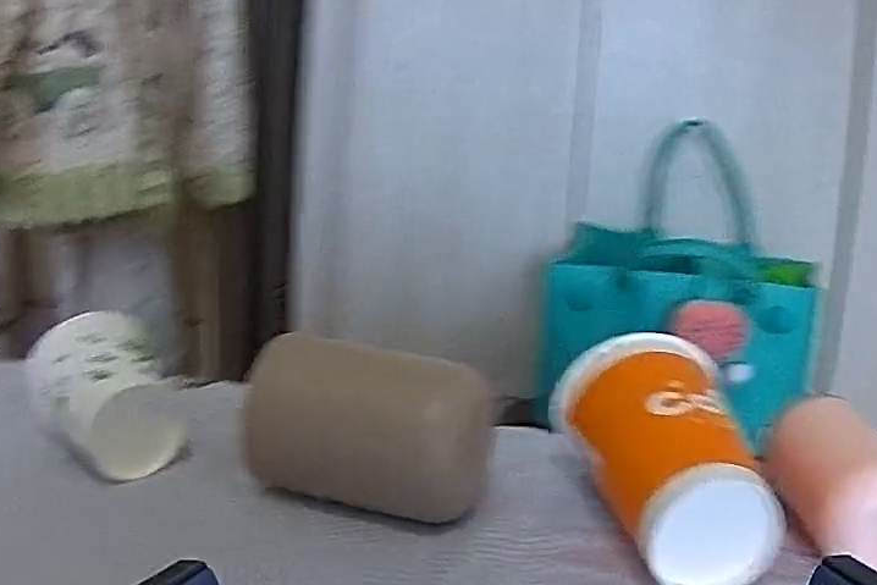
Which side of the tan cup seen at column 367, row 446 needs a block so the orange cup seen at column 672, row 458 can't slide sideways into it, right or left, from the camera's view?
right
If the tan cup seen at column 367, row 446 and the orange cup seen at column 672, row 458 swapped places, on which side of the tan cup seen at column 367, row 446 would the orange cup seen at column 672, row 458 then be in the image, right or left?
left
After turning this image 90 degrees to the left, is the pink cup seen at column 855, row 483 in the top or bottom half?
top
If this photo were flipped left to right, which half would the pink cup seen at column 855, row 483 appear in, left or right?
left
